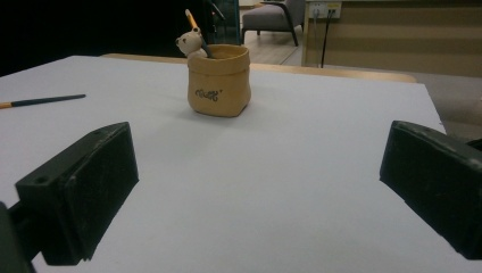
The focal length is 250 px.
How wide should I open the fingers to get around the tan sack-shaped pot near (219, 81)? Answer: ~7 centimeters
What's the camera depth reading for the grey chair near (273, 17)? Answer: ~319 centimeters
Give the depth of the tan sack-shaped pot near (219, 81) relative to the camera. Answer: ~29 centimeters
